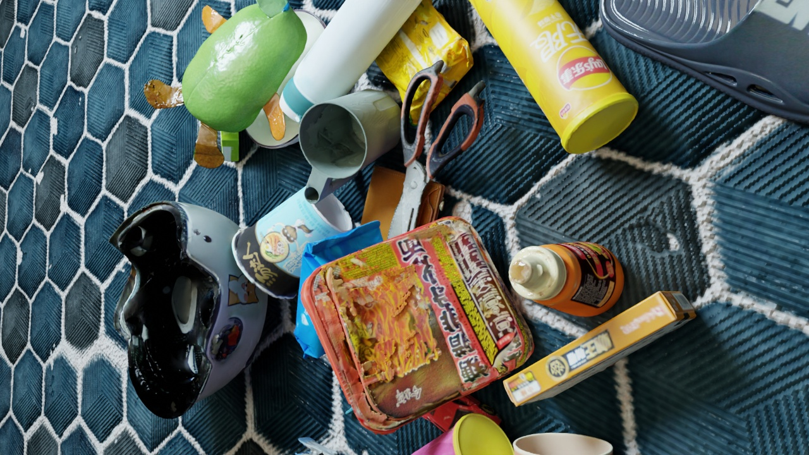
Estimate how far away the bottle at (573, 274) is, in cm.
47.4
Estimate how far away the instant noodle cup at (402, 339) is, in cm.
56.2
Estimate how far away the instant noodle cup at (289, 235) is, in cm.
71.8
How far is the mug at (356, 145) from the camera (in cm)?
66.5
